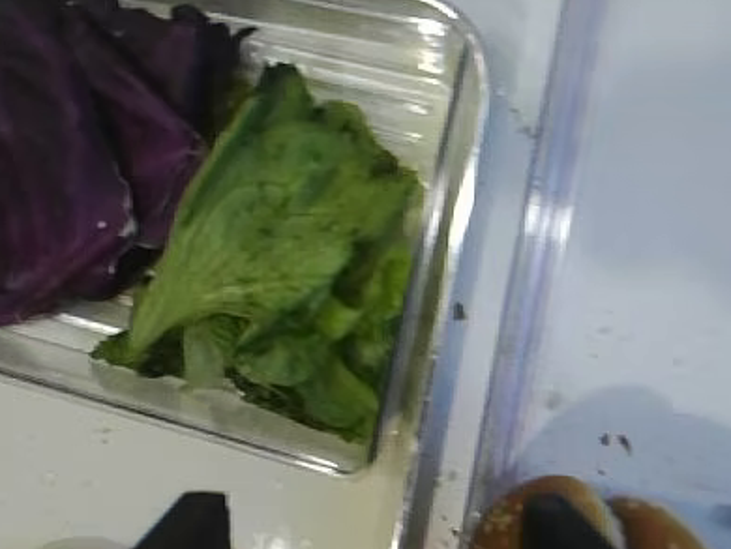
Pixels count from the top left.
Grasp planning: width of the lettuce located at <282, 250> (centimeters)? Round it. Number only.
7
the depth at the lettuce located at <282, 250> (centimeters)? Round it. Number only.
28
